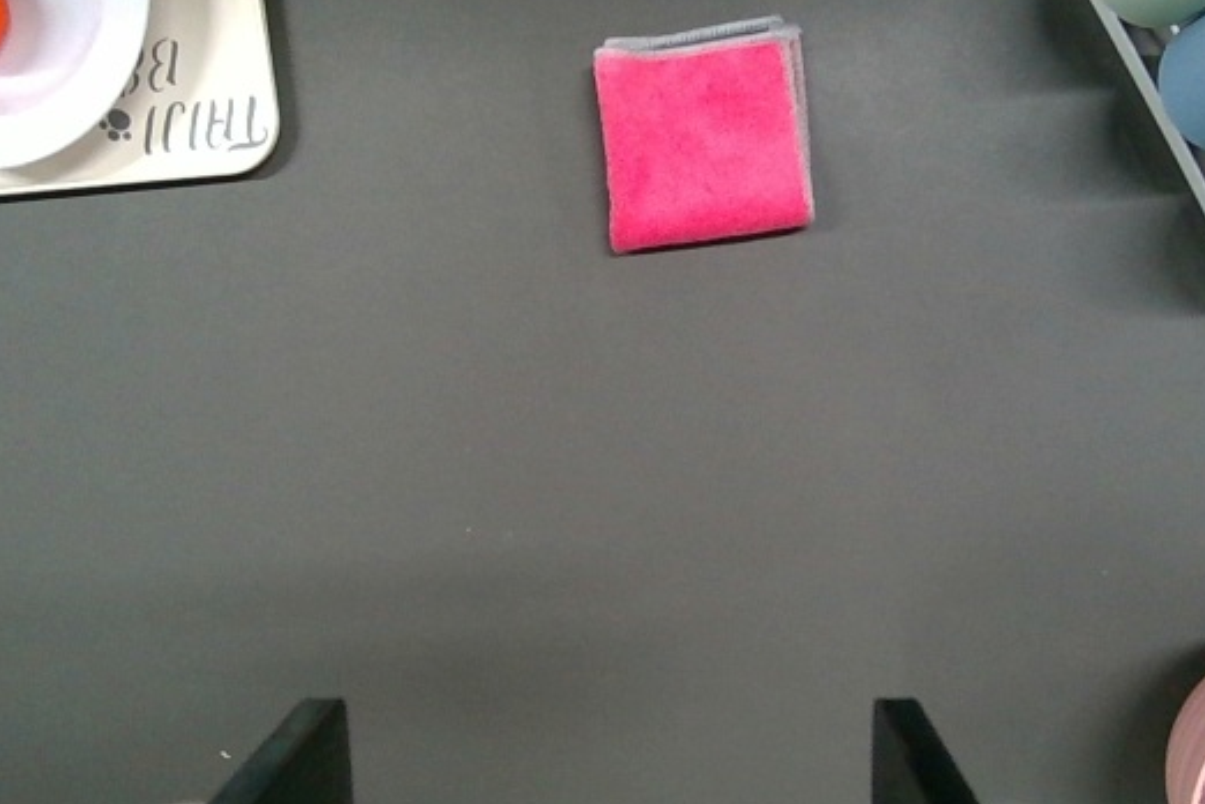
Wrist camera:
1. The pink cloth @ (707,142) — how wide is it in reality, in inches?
approximately 4.7 inches
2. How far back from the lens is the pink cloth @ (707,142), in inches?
approximately 20.5 inches
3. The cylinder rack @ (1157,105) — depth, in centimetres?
approximately 50.0 centimetres
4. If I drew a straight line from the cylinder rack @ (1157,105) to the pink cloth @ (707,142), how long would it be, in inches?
approximately 10.0 inches
